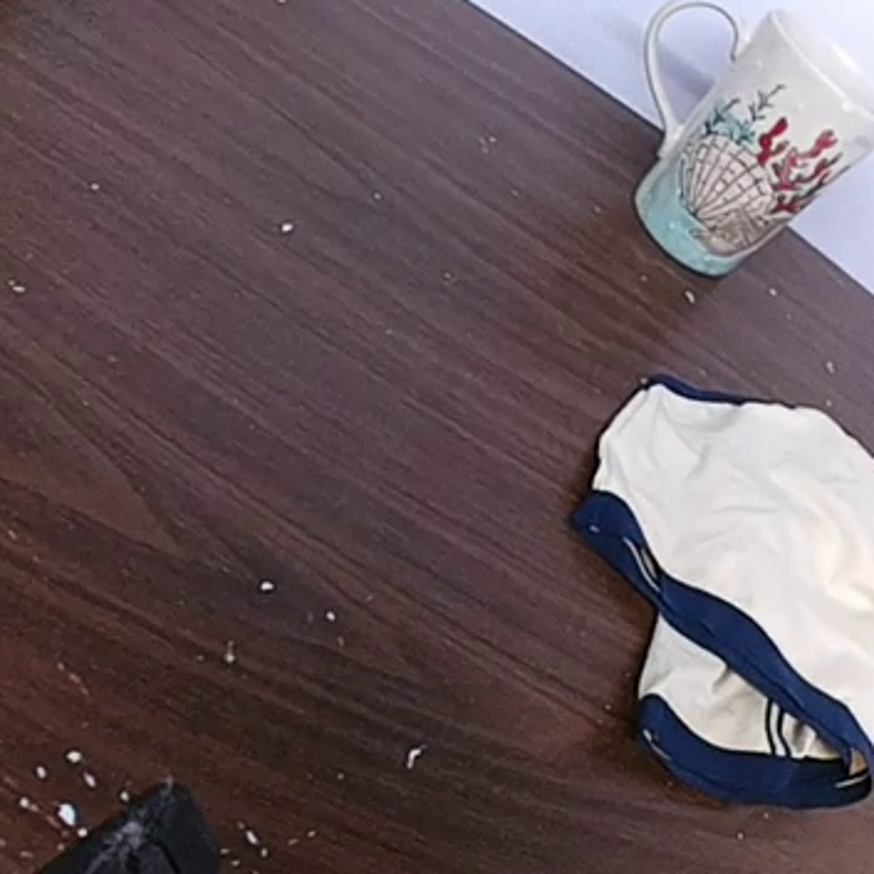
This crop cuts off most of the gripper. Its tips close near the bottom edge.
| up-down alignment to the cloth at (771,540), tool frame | 10.7 centimetres down |
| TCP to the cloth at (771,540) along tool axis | 22.6 centimetres |
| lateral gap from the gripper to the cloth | 9.1 centimetres right |
